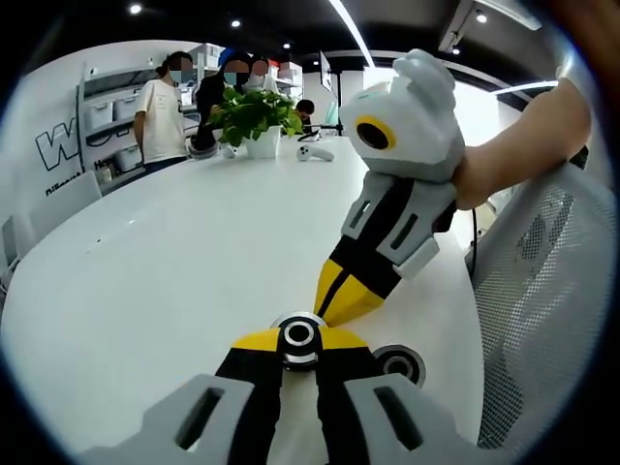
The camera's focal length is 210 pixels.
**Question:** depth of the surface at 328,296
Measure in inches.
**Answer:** roughly 5.6 in

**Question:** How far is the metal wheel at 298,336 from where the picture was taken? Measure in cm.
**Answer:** roughly 13.0 cm

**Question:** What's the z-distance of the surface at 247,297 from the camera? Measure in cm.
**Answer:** roughly 17.3 cm

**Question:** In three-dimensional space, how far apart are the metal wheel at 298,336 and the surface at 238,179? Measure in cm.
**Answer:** roughly 46.1 cm

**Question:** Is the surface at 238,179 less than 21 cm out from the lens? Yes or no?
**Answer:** no

